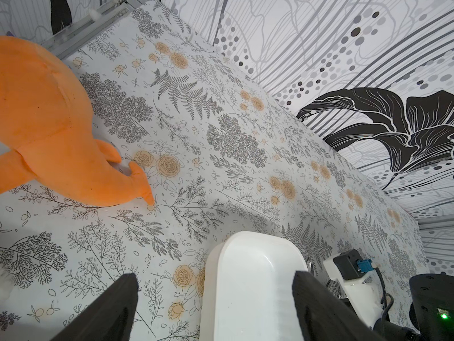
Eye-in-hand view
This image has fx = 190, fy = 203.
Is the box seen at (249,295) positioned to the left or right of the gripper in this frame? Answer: right
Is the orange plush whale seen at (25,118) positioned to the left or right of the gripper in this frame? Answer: left
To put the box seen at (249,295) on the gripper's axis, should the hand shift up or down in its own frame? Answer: down
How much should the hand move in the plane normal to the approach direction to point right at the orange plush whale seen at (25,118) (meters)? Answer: left: 0.181 / up: 0.048
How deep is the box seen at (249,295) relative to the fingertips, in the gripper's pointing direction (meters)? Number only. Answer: 0.130
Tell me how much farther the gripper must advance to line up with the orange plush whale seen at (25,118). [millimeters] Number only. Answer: 125
